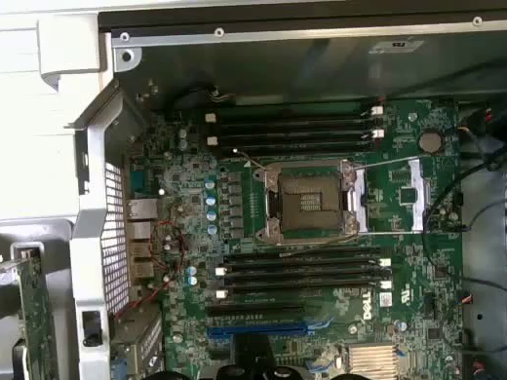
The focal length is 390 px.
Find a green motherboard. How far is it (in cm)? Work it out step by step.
Location: (257, 246)
Edges: (135, 264), (461, 254)
Apparent span = sqrt((461 - 135)^2 + (264 - 254)^2) = 326 px
Actual span ≈ 30.8 cm
Depth = focal length * actual span / apparent span = 390 * 30.8 / 326 = 36.8 cm
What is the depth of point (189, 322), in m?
0.366
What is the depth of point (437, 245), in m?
0.364
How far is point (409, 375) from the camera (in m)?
0.369
